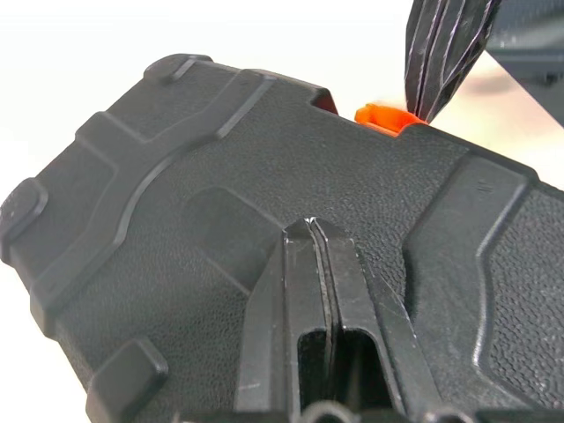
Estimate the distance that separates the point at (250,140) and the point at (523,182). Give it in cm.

9.5 cm

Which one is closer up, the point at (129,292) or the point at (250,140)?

the point at (129,292)

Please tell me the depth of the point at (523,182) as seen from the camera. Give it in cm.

10.4 cm

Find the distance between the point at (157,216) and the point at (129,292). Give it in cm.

3.0 cm

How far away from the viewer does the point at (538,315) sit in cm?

8.7 cm

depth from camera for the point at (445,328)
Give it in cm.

8.6 cm

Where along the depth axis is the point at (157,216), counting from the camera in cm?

13.2 cm

